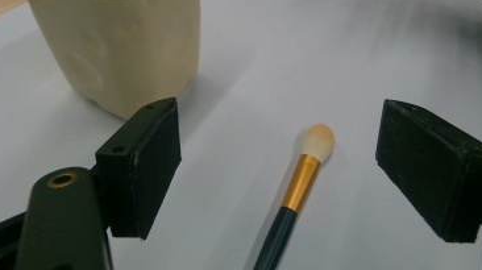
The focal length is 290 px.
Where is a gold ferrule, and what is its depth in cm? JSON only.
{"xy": [307, 167], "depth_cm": 20.5}
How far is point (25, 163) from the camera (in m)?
0.187
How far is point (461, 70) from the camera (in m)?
0.330
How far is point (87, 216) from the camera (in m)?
0.055
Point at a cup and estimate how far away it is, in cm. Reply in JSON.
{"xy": [115, 1], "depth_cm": 13.6}
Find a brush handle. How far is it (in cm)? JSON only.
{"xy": [278, 236], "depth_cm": 17.3}
